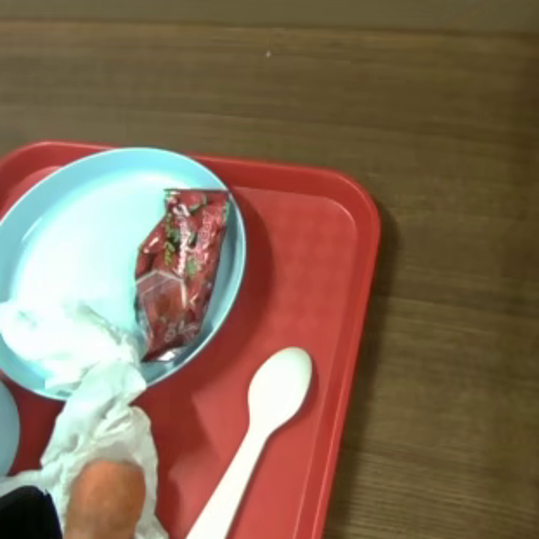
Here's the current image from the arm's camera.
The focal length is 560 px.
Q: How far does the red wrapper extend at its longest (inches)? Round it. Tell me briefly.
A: Based on the photo, the length of the red wrapper is estimated at 4 inches.
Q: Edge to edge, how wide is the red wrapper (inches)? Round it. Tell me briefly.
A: Width-wise, the red wrapper comes in at 2 inches.
